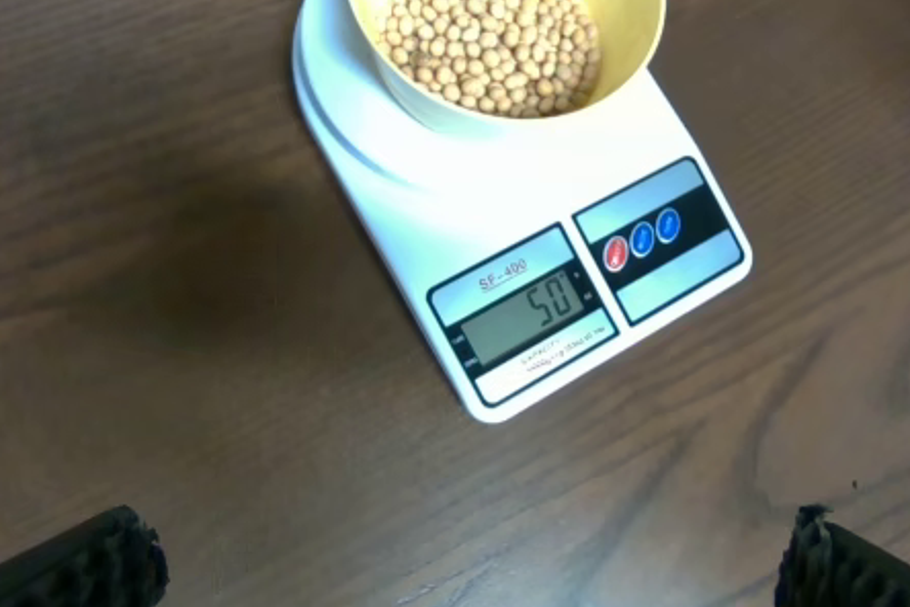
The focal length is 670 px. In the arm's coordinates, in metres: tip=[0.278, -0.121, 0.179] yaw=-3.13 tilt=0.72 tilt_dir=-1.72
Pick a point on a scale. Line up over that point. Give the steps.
Scale: at (558, 238)
Going straight down, the gripper lands at: (411, 518)
Gap right in the picture: about 0.057 m
Gap up in the picture: about 0.116 m
Picture right, in the arm's axes = (cos(yaw), sin(yaw)) = (cos(-3.13), sin(-3.13)) = (-1.000, -0.012)
Picture up, in the arm's axes = (-sin(yaw), cos(yaw)) = (0.012, -1.000)
Move = gap right * picture right + gap up * picture up = 0.057 * (-1.000, -0.012) + 0.116 * (0.012, -1.000) = (-0.056, -0.117) m
New position = tip + move = (0.278, -0.121) + (-0.056, -0.117) = (0.222, -0.238) m
Length of the move = sqrt((-0.056)^2 + (-0.117)^2) = 0.130 m
Lined up before the move (within 0.02 m)? 0.130 >= 0.02, so no
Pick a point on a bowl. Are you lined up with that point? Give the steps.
Bowl: at (626, 5)
Going straight down, the gripper lands at: (411, 518)
Gap right in the picture: about 0.074 m
Gap up in the picture: about 0.201 m
Picture right, in the arm's axes = (cos(yaw), sin(yaw)) = (cos(-3.13), sin(-3.13)) = (-1.000, -0.012)
Picture up, in the arm's axes = (-sin(yaw), cos(yaw)) = (0.012, -1.000)
Move = gap right * picture right + gap up * picture up = 0.074 * (-1.000, -0.012) + 0.201 * (0.012, -1.000) = (-0.072, -0.202) m
New position = tip + move = (0.278, -0.121) + (-0.072, -0.202) = (0.206, -0.323) m
Length of the move = sqrt((-0.072)^2 + (-0.202)^2) = 0.214 m
Lined up (within 0.02 m)? 0.214 >= 0.02, so no
